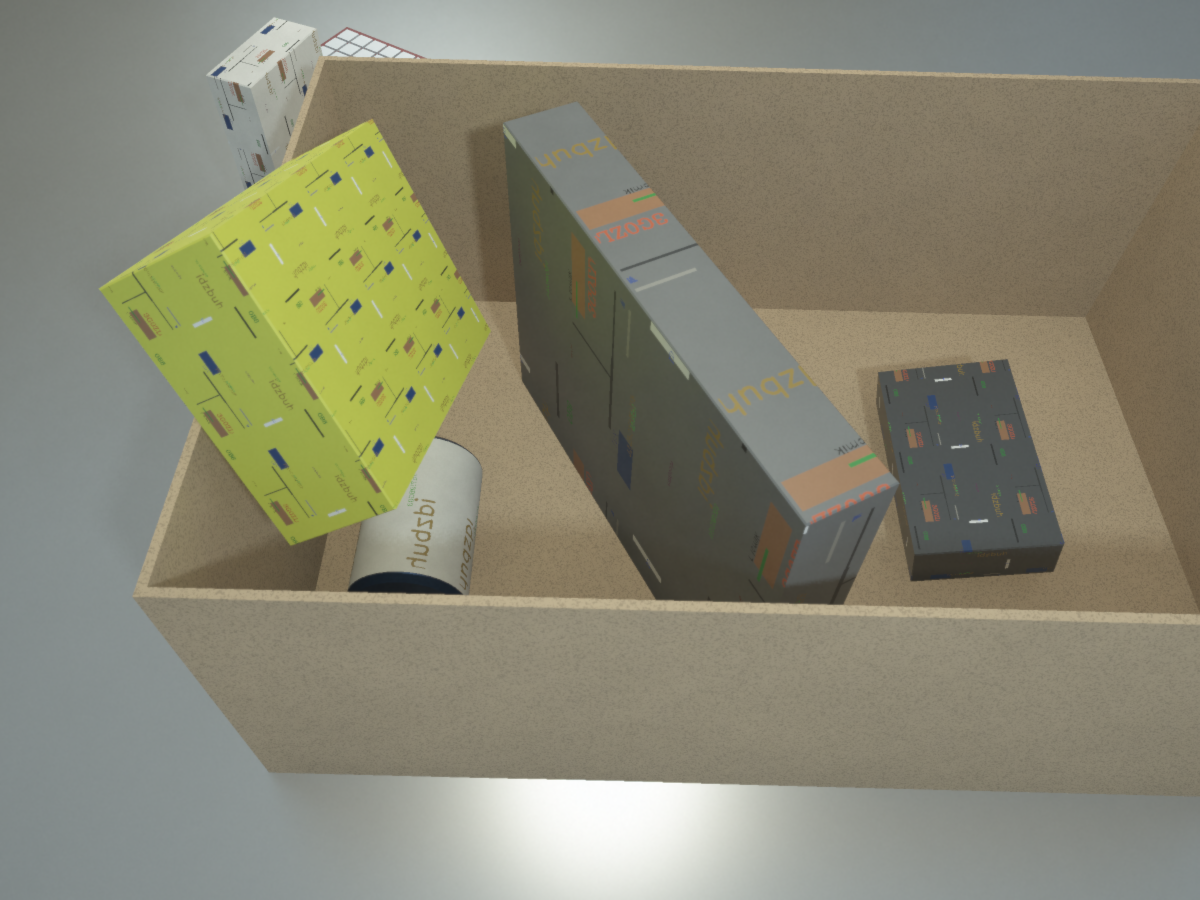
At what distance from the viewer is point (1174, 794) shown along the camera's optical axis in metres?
0.576

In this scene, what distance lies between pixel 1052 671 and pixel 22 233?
87.7 cm

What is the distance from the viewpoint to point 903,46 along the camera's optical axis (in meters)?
1.059

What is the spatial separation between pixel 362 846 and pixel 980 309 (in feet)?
2.039

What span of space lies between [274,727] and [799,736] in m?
0.279

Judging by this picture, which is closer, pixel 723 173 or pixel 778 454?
pixel 778 454

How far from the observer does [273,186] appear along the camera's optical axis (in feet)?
1.469

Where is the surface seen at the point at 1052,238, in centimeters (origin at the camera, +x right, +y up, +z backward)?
(34.7, 16.2, -74.5)

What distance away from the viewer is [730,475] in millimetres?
459

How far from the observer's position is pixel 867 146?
2.238ft

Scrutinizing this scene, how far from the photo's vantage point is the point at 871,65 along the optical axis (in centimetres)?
103.6

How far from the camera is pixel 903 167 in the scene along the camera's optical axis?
69.6 cm

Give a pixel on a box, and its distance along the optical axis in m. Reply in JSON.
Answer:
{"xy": [966, 473], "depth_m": 0.659}

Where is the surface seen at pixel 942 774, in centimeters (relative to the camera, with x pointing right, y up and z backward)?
(19.6, -18.6, -55.6)

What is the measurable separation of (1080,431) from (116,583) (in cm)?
70.4

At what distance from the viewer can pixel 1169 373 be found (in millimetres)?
690

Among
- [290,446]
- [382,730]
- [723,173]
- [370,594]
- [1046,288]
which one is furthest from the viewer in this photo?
[1046,288]

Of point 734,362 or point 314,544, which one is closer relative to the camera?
point 734,362
